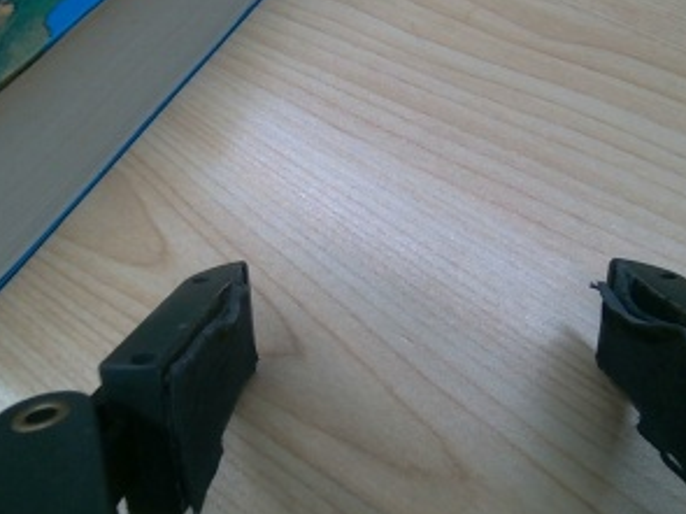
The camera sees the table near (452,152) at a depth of 5.2 in.
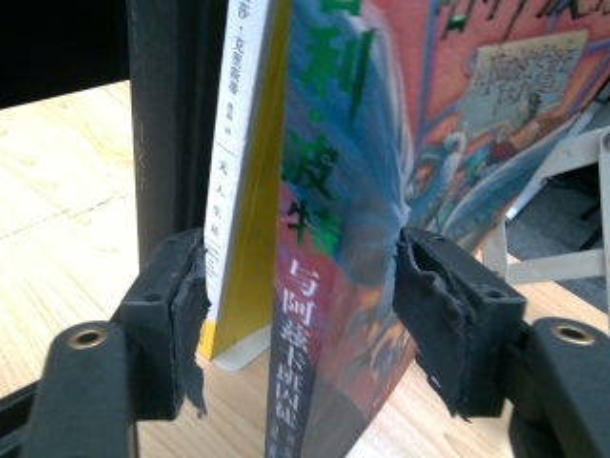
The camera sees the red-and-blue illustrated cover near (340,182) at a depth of 3.2 in.
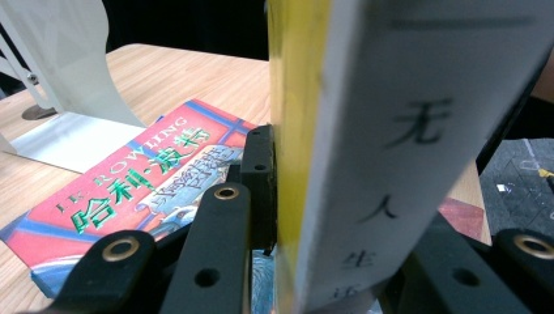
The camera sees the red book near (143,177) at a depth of 7.7 in.
